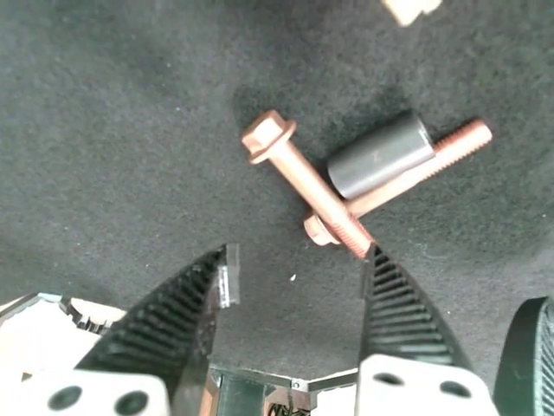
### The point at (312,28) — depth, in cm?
about 11.1 cm

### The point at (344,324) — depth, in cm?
about 20.2 cm

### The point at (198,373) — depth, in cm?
about 9.3 cm

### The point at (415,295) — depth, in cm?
about 9.9 cm

